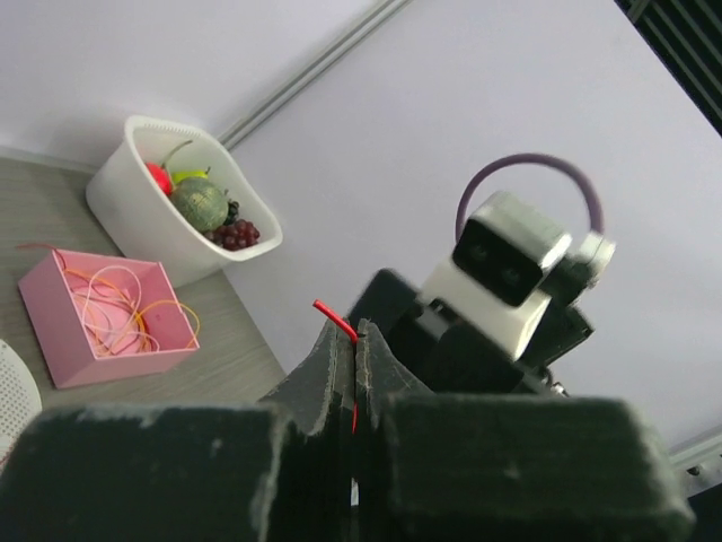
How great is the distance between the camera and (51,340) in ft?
1.65

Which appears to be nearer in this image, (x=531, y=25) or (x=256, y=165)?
(x=531, y=25)

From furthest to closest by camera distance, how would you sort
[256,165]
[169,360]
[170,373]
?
[256,165] > [170,373] > [169,360]

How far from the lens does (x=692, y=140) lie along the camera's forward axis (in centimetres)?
77.6

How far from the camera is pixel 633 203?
80.5cm

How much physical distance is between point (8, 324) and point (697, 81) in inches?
132.32

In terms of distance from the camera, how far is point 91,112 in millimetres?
703

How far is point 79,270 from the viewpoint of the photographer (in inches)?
22.30

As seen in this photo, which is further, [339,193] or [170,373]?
[339,193]

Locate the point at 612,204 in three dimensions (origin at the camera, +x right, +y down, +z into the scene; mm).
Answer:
(463, -127, 814)

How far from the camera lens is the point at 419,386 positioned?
8.9cm

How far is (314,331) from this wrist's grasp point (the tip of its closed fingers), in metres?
0.84

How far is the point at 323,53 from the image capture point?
3.007 ft

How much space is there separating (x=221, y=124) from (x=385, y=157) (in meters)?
0.36

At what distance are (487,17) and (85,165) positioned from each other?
80.0 centimetres

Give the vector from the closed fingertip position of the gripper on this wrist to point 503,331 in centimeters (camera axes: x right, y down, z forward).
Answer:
(7.5, 1.1, 7.5)

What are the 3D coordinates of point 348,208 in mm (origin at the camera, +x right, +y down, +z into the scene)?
(-30, -138, 946)

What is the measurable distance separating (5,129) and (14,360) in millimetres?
415

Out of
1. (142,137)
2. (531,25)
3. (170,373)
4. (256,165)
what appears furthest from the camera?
(256,165)

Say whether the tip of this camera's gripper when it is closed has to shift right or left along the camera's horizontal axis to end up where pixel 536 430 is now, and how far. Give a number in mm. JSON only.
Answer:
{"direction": "right", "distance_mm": 16}

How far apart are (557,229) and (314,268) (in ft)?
2.63

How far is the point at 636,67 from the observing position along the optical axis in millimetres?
794

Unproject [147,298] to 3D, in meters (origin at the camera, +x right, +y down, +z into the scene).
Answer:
(-0.324, 0.038, 0.664)

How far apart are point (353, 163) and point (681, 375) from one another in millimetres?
749

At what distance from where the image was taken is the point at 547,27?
82.9 centimetres

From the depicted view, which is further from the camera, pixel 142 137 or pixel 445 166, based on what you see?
pixel 445 166

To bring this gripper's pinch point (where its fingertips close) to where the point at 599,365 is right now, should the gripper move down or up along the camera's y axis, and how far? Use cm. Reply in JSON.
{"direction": "down", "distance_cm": 15.7}
